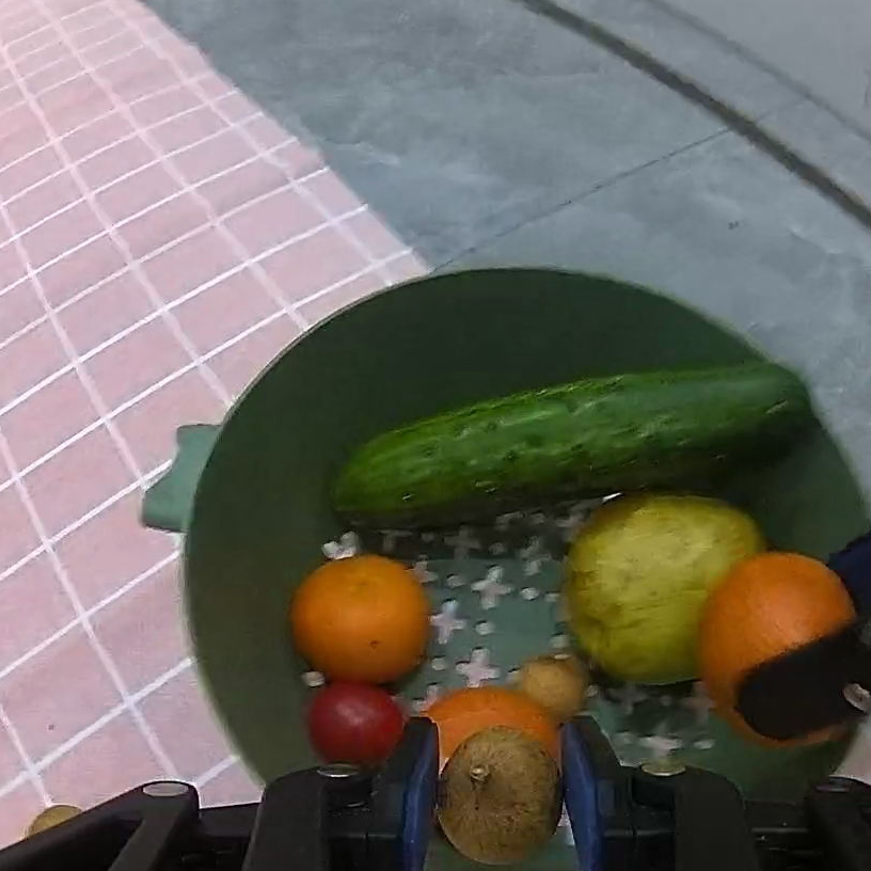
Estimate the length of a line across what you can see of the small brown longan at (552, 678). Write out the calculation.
Actual span ≈ 2.0 cm
Opposite edges: (530, 660), (584, 705)
Span in pixels = √((584 - 530)² + (705 - 660)²) = 70 px
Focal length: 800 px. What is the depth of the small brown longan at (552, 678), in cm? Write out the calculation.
Distance from the camera = focal length × actual span / span in pixels = 800 × 2.0 / 70 = 22.9 cm
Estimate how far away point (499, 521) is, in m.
0.26
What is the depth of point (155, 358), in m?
0.29
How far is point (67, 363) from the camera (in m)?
0.28
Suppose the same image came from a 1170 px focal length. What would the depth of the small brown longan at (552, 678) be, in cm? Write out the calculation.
Distance from the camera = focal length × actual span / span in pixels = 1170 × 2.0 / 70 = 33.4 cm
